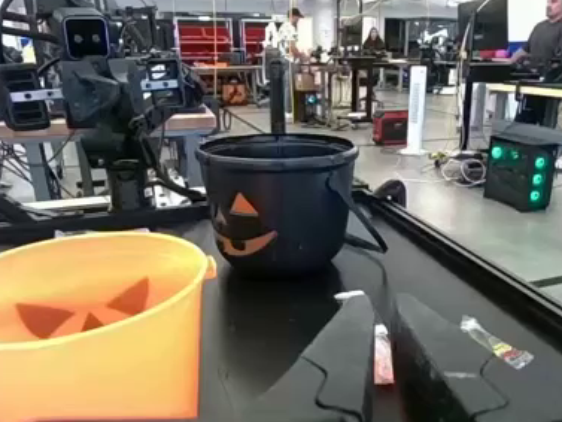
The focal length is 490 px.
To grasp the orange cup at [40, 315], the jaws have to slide left.
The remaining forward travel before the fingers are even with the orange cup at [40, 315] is 7 in.
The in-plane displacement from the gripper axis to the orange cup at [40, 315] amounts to 8 in to the left and 4 in down.
